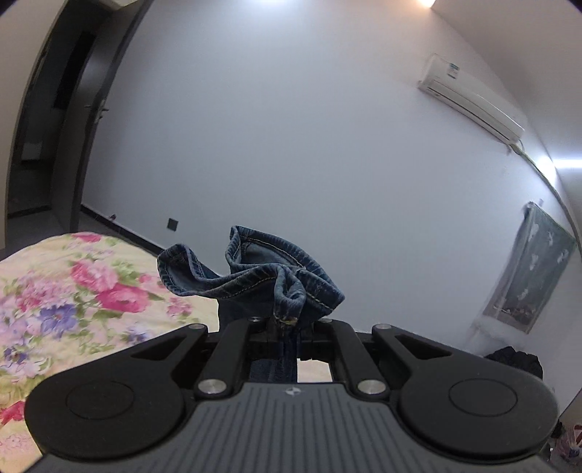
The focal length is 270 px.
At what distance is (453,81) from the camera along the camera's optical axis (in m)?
1.364

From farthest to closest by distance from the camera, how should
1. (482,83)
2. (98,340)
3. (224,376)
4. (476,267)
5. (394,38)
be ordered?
1. (476,267)
2. (394,38)
3. (482,83)
4. (98,340)
5. (224,376)

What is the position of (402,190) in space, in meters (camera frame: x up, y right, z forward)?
(0.359, 0.753, 1.727)

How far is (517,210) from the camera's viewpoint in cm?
163.3

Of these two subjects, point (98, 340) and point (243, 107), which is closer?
point (98, 340)

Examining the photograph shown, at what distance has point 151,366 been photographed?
0.206 feet

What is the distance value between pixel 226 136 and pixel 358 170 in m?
0.952

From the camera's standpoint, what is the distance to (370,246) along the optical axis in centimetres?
182.9

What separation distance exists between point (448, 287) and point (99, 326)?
2.134 m

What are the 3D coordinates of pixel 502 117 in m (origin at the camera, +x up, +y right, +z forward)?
(0.895, 1.510, 1.349)

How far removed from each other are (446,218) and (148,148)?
2.347 metres

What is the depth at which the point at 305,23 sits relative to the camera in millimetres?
1533

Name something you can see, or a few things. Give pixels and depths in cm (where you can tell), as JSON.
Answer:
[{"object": "bunched leg hems", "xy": [255, 277]}, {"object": "wall hanging", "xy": [527, 269]}, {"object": "white wall", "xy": [291, 146], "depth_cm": 175.4}, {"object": "dark doorway", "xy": [47, 127]}, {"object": "bedspread", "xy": [73, 298], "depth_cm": 47.7}, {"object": "air conditioner", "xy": [473, 98], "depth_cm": 137.4}]

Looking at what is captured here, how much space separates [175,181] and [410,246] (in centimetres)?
180.7

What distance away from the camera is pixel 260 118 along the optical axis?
68.27 inches

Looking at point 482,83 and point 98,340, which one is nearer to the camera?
point 98,340

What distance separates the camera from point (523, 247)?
1.650 m

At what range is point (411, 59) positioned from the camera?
4.960ft
